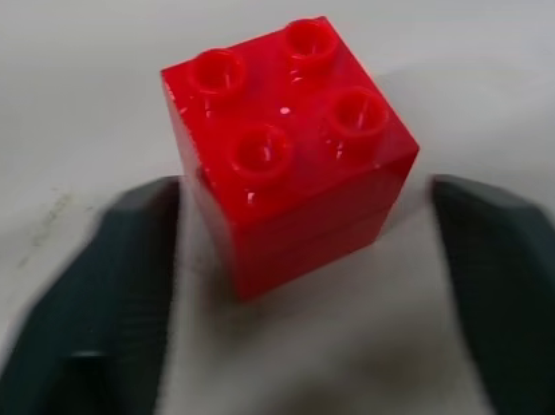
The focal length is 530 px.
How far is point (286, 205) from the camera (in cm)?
7.9
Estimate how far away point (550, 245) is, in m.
0.07
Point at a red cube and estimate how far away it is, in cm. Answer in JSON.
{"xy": [290, 150], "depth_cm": 7.8}
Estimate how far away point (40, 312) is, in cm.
6.6
